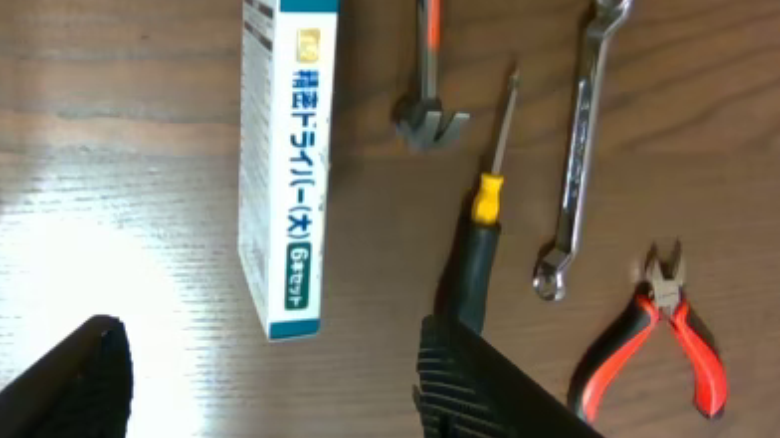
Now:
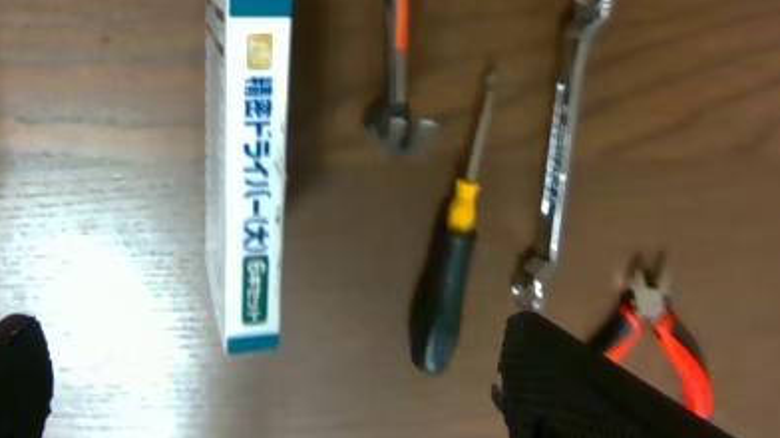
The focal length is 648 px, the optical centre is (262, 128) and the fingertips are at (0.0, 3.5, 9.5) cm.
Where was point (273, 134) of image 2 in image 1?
[318, 125]
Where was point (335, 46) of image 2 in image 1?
[365, 45]
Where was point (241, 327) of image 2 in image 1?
[284, 311]
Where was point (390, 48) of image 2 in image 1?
[422, 45]
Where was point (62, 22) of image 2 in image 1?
[103, 21]
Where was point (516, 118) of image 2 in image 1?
[538, 114]
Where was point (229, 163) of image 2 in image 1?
[274, 153]
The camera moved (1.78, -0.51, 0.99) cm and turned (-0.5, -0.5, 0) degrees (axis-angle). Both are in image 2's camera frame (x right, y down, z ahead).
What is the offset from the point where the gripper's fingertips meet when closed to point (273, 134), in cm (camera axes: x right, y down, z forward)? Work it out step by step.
Match in image 1: (318, 125)
Lens distortion: small
Corrected for the turn = (318, 125) rotated by (0.5, 0.5, 0) degrees = (324, 119)
Parallax in x = 324 − 273 = 51 px
Pixels from centre = 324 − 262 = 62 px
Depth = (focal length × move right − pixels from centre × move ahead) / parallax = (648 × 1.78 − 62 × 0.99) / 51 = (1153.44 − 61.38) / 51 = 1092.06 / 51 = 21.4 cm
Right of the camera = (x − centre x) × depth / focal length = (273 − 262) × 21.4 / 648 = 0.4 cm
Down from the camera = (y − centre y) × depth / focal length = (134 − 128) × 21.4 / 648 = 0.2 cm
Offset = (right, down, depth) − fingertips = (0.4, 0.2, 21.4) − (0.0, 3.5, 9.5) = (0.4, -3.3, 11.9) cm
Between the fingers? no
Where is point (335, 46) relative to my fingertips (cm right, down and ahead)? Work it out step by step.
Match in image 1: (365, 45)
Lens distortion: small
Corrected for the turn = (365, 45) rotated by (0.5, 0.5, 0) degrees = (371, 39)
Parallax in x = 371 − 335 = 36 px
Pixels from centre = 371 − 262 = 109 px
Depth = (focal length × move right − pixels from centre × move ahead) / parallax = (648 × 1.78 − 109 × 0.99) / 36 = (1153.44 − 107.91) / 36 = 1045.53 / 36 = 29.0 cm
Right of the camera = (x − centre x) × depth / focal length = (335 − 262) × 29.0 / 648 = 3.3 cm
Down from the camera = (y − centre y) × depth / focal length = (46 − 128) × 29.0 / 648 = -3.7 cm
Offset = (right, down, depth) − fingertips = (3.3, -3.7, 29.0) − (0.0, 3.5, 9.5) = (3.3, -7.2, 19.5) cm
Between the fingers? no
